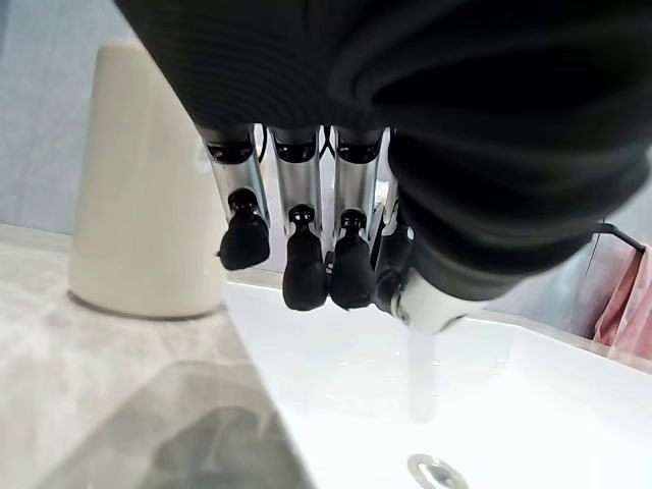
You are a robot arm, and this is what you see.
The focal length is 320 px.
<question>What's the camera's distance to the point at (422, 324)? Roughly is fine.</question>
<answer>It's about 4 in away.</answer>
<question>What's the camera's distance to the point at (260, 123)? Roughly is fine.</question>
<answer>It's about 3 in away.</answer>
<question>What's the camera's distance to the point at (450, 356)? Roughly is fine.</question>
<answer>It's about 16 in away.</answer>
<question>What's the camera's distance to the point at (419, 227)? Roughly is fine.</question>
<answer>It's about 3 in away.</answer>
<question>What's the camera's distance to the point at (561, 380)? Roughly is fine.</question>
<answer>It's about 18 in away.</answer>
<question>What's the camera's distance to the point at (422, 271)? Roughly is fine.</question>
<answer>It's about 3 in away.</answer>
